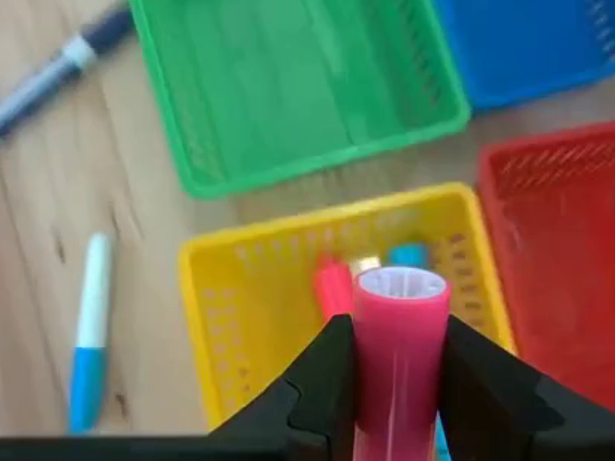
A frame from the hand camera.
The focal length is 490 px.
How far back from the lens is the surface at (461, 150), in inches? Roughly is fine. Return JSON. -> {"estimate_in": 9}
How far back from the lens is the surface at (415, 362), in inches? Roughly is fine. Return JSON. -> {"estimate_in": 3}
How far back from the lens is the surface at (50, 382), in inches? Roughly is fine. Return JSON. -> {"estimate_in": 9}
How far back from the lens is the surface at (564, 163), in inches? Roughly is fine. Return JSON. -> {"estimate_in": 8}
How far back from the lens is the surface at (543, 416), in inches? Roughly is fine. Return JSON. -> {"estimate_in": 2}
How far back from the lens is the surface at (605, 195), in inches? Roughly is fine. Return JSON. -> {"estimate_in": 9}
